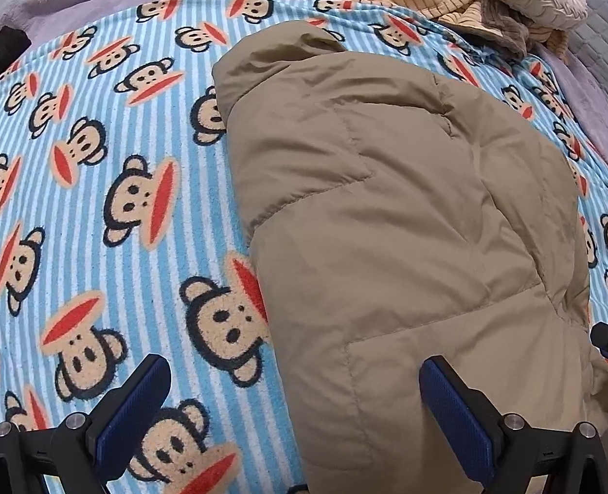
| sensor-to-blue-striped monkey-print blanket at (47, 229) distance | 19.7 cm |
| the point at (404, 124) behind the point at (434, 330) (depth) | 3.1 cm |
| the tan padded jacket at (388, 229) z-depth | 13.4 cm |
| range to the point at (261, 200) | 15.9 cm |
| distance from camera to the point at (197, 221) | 21.9 cm |
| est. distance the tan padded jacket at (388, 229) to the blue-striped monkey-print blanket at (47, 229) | 27.5 cm |
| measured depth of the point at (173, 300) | 19.5 cm |
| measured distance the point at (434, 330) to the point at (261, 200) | 10.8 cm |
